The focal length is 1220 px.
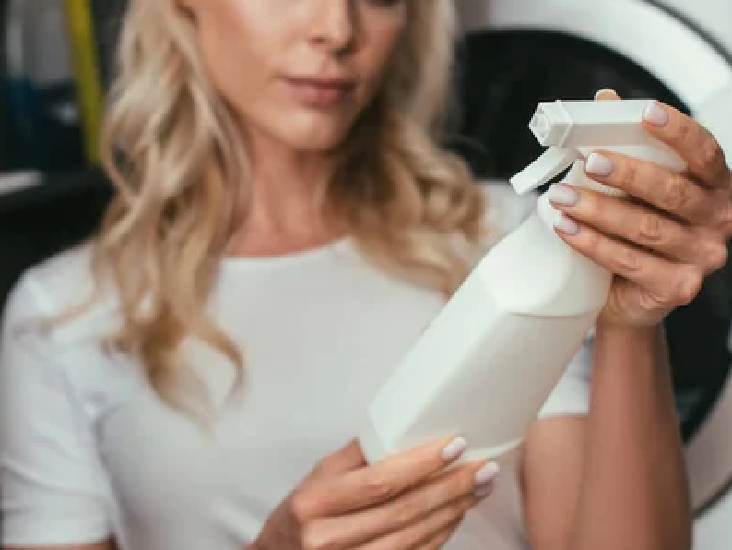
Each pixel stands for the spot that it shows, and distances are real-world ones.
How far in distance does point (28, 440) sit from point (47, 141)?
1.30 feet

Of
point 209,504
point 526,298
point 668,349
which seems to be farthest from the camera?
point 209,504

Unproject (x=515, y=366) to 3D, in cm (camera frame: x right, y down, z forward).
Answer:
(6, 4, 53)

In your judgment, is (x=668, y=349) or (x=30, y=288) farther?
(x=30, y=288)

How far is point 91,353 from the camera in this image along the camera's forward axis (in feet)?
2.98

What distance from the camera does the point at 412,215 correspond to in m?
0.90

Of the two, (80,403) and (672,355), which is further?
(80,403)

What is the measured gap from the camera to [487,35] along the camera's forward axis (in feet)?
2.99

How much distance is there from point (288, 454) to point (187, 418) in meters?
0.08

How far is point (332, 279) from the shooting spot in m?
0.87

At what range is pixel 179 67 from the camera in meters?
0.94

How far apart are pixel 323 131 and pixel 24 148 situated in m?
0.47

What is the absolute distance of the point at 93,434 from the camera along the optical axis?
90 cm

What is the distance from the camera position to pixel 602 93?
53 cm

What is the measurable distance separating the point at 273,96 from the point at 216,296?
0.15 meters

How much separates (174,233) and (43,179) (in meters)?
0.27

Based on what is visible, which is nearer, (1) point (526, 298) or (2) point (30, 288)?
(1) point (526, 298)

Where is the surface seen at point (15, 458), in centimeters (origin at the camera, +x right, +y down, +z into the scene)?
(-26, 13, 90)

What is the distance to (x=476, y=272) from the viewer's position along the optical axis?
526 millimetres

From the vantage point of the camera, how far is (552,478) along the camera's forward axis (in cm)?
79

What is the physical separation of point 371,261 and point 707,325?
0.24 m

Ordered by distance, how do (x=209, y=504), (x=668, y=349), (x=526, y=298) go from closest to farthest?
1. (x=526, y=298)
2. (x=668, y=349)
3. (x=209, y=504)

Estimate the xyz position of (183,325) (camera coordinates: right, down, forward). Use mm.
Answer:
(-130, 36, 875)
